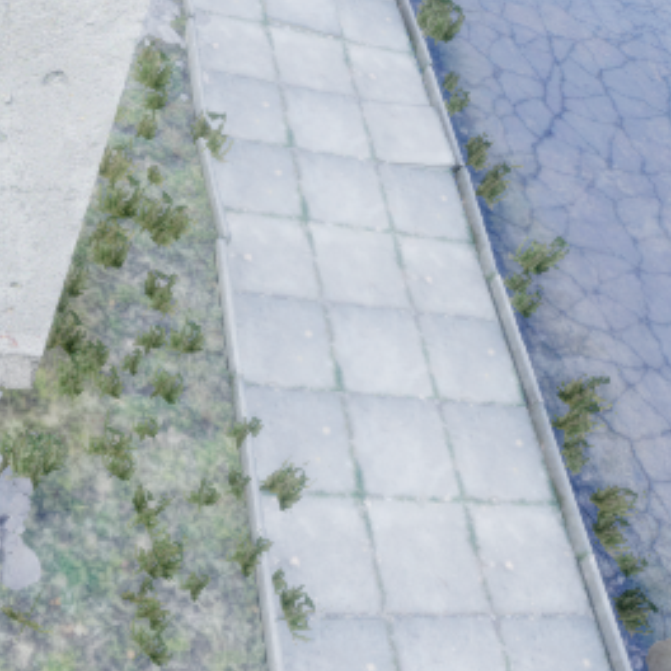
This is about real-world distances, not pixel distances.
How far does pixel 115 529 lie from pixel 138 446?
75 cm

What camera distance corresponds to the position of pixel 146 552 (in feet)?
19.2

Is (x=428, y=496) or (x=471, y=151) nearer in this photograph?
(x=428, y=496)

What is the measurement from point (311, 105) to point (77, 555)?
5992 mm

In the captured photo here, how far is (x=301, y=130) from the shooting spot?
30.5 ft

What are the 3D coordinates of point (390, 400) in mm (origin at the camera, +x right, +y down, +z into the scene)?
(420, 619, 7752)

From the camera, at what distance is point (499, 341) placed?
883 centimetres

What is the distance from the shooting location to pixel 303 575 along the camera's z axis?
20.9 ft

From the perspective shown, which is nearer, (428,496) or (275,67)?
(428,496)

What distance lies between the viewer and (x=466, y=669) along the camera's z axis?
21.7 feet

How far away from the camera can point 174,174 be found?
26.5ft

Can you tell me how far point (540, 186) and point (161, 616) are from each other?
715 centimetres

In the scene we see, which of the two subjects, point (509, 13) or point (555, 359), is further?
point (509, 13)

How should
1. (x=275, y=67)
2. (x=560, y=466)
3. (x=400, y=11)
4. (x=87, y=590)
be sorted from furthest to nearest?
(x=400, y=11) → (x=275, y=67) → (x=560, y=466) → (x=87, y=590)

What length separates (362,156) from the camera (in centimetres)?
949

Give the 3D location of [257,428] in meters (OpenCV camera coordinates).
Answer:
(-0.68, 0.77, 6.67)

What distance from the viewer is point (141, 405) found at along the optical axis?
256 inches

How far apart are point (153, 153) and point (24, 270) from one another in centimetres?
352

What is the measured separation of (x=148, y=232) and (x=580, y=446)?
182 inches

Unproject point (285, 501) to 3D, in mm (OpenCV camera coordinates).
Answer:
(-438, 1343, 6500)

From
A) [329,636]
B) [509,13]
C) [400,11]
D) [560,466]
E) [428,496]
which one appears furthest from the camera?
[509,13]

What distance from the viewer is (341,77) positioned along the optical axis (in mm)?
10130

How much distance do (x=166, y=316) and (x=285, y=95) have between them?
11.8 feet
